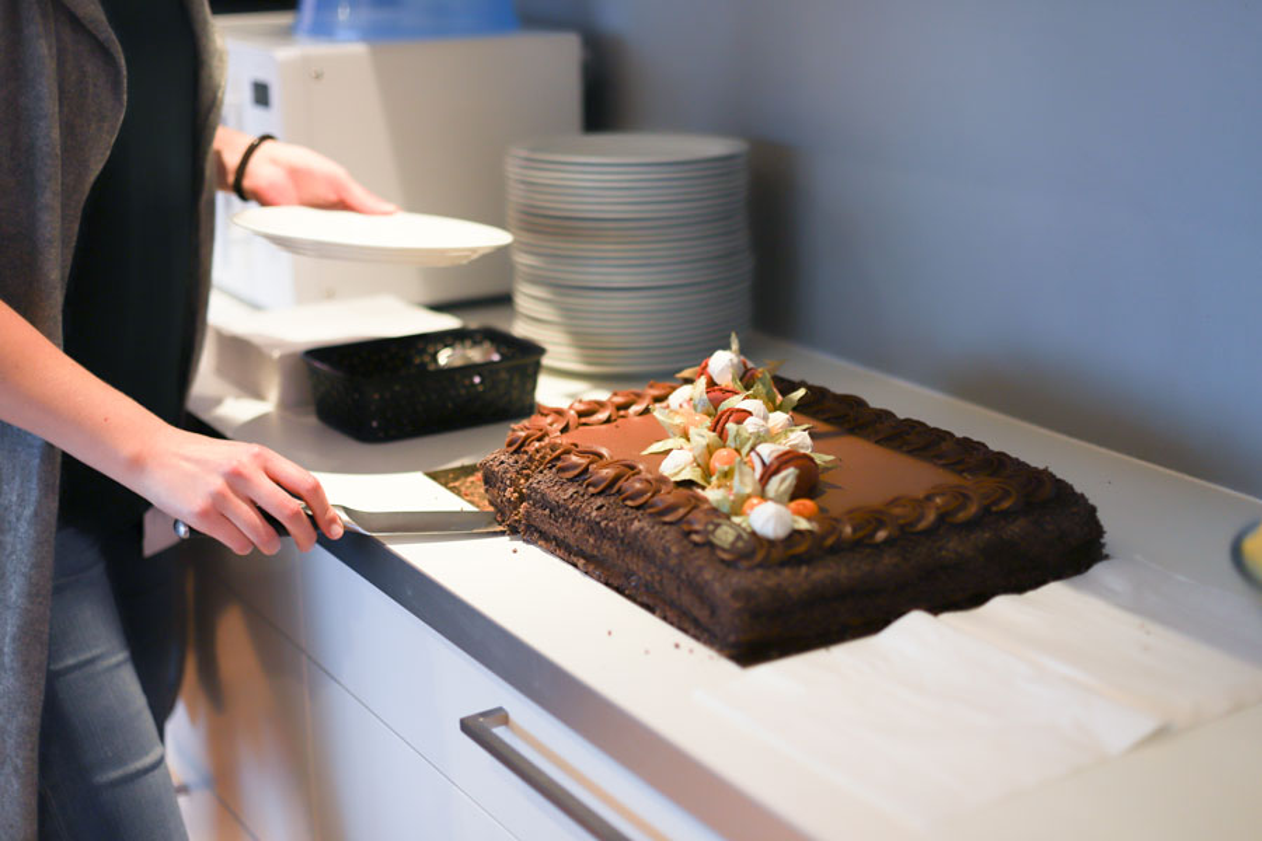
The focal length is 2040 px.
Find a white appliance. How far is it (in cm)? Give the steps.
Location: (390, 142)
Opposite edges: (219, 198), (578, 80)
Apparent size = √((578 - 219)² + (198 - 80)²) = 378 px
Actual size ≈ 34.8 cm
Depth = focal length · actual size / apparent size = 2040 · 34.8 / 378 = 187.8 cm
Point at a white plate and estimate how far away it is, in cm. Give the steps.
Location: (373, 236)
Opposite edges: (233, 219), (511, 241)
Apparent size = √((511 - 233)² + (241 - 219)²) = 279 px
Actual size ≈ 20.7 cm
Depth = focal length · actual size / apparent size = 2040 · 20.7 / 279 = 151.4 cm
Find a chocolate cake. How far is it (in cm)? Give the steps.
Location: (826, 536)
Opposite edges: (485, 481), (1100, 544)
Apparent size = √((1100 - 485)² + (544 - 481)²) = 618 px
Actual size ≈ 38.7 cm
Depth = focal length · actual size / apparent size = 2040 · 38.7 / 618 = 127.7 cm
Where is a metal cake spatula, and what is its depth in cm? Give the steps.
Location: (408, 517)
Opposite edges: (178, 534), (487, 503)
Apparent size = √((487 - 178)² + (534 - 503)²) = 311 px
Actual size ≈ 20.7 cm
Depth = focal length · actual size / apparent size = 2040 · 20.7 / 311 = 135.8 cm
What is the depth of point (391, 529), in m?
1.349
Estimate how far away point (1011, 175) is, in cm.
155.8
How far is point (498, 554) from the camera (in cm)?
133.8
